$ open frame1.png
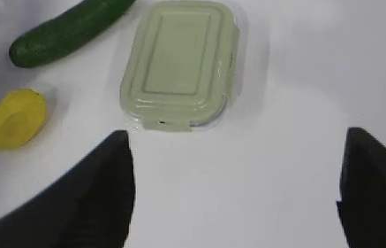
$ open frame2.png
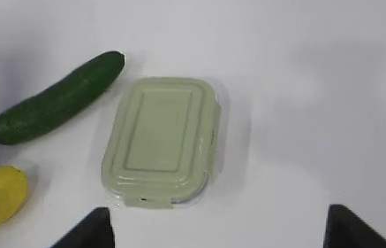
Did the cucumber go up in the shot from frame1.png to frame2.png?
no

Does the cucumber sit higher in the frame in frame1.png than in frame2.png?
yes

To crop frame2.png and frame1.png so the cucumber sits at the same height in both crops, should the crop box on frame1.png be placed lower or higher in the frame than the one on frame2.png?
higher

